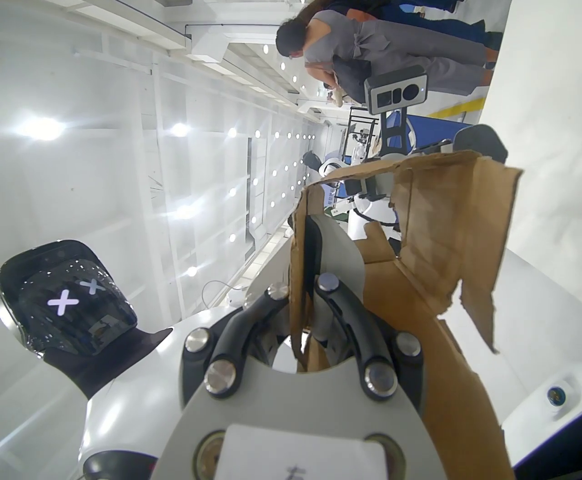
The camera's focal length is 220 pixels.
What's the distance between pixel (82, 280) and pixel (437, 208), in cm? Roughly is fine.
51 cm
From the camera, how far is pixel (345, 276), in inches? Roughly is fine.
4 in
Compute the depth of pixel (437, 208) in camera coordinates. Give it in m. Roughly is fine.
0.13 m
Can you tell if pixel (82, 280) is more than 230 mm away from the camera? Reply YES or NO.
YES
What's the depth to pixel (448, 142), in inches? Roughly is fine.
9 in
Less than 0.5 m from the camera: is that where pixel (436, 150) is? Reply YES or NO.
YES
